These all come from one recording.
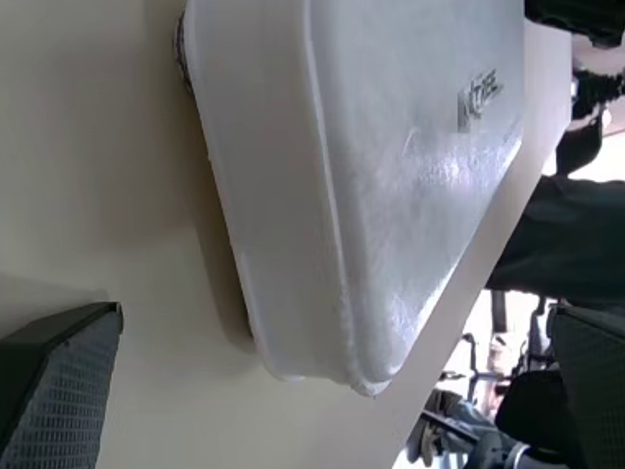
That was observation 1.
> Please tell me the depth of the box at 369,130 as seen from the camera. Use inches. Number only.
4.2
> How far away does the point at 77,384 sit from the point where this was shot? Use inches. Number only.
3.1
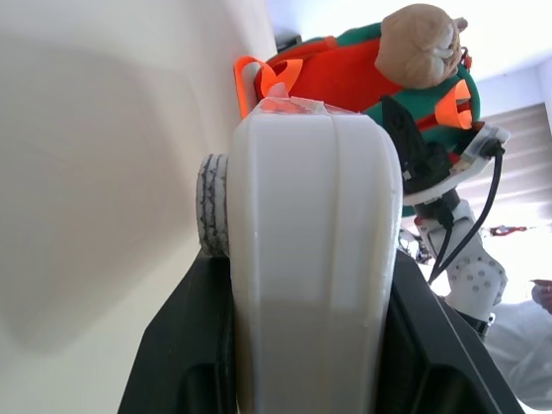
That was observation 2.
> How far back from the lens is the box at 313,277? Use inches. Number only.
2.3
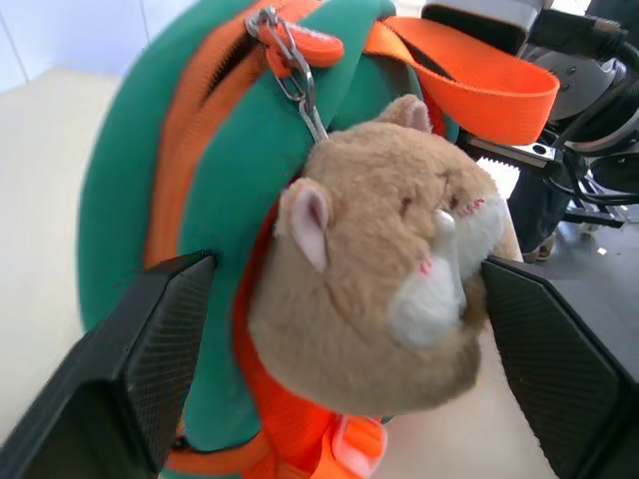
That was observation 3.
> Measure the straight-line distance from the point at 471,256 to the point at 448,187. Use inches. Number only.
0.7
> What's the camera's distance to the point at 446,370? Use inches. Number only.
3.4
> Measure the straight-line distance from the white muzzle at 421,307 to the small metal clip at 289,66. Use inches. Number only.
2.7
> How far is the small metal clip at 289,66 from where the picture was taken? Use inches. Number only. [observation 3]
4.0
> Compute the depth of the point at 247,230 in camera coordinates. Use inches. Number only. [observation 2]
2.3
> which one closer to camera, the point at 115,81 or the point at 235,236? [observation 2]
point at 235,236
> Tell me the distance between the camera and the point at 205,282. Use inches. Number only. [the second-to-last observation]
2.6
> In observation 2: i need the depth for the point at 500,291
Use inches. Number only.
15.6
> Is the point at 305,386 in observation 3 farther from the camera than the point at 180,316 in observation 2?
yes
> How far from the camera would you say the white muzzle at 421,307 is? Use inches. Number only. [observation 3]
3.4
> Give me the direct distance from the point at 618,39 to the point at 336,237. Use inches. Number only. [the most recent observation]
7.7
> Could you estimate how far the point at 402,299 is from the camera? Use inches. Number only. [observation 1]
5.0
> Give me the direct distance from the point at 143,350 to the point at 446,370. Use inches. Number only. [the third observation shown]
2.5
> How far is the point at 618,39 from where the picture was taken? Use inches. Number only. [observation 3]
7.3
